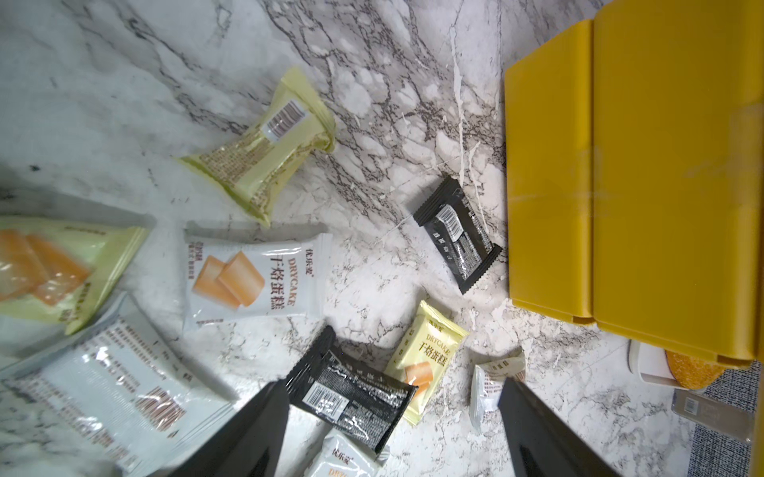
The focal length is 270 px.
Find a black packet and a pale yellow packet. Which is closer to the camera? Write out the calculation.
Black packet: at (447, 217), depth ≈ 20.1 cm
Pale yellow packet: at (253, 166), depth ≈ 14.1 cm
Comparison: 14.1 < 20.1
Closer to the camera: pale yellow packet
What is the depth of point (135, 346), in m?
0.130
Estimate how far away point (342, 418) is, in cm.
17.5
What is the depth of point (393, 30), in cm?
20.0
